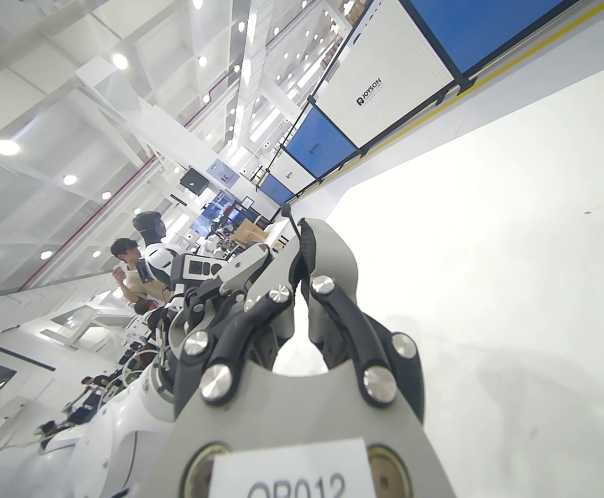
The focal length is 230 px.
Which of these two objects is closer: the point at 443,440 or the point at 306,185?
the point at 443,440

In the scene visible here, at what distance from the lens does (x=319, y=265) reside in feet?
0.32

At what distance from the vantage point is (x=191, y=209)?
5.25m

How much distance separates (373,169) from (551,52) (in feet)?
4.51

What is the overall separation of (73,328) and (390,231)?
24.598ft

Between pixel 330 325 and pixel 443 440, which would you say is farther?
pixel 443 440

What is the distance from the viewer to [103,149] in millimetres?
4054

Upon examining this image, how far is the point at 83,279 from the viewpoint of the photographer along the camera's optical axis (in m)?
5.20

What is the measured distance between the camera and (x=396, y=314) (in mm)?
268

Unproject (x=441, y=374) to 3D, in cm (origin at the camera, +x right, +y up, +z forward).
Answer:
(12.2, -12.2, 19.0)

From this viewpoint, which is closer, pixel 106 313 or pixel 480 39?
pixel 480 39

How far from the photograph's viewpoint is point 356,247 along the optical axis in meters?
0.45

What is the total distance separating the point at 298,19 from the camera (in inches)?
200.40

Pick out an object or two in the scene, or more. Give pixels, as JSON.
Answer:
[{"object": "zip tie", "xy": [290, 219]}]

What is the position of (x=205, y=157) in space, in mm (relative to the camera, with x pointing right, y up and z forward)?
(-1855, 1512, 3901)

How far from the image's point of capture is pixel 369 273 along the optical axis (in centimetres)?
36.0

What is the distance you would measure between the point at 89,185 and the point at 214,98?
3306mm

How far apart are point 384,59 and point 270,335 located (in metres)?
2.71
